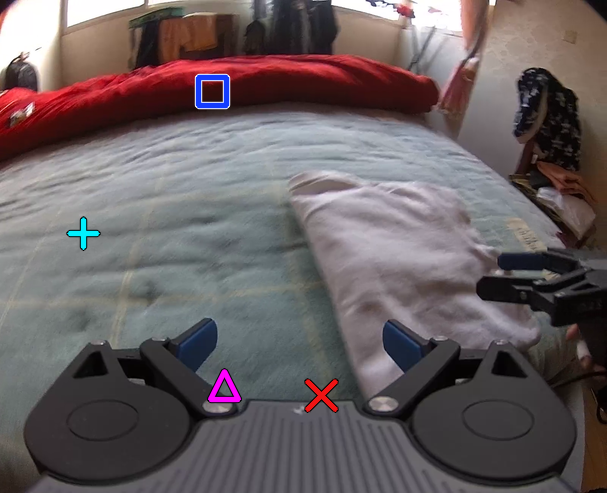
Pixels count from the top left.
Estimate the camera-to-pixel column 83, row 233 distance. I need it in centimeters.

26.5 centimeters

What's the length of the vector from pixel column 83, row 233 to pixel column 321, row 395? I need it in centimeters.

31.4 centimeters

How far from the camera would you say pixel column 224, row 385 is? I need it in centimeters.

17.3 centimeters

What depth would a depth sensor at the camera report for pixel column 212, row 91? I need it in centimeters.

61.6 centimeters

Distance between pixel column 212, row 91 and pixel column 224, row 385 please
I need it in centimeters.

69.8 centimeters

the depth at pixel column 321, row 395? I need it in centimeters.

17.6 centimeters

